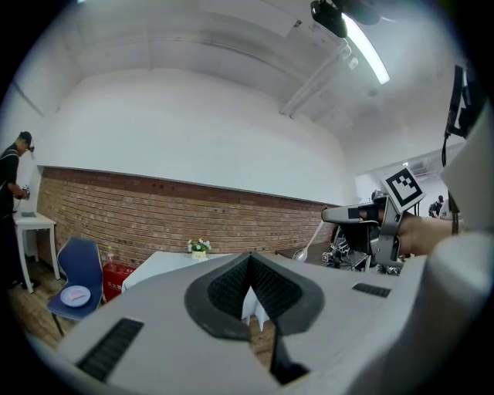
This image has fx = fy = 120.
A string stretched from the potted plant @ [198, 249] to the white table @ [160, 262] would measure 31.7 centimetres.
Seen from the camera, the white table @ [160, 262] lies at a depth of 69.1 centimetres.
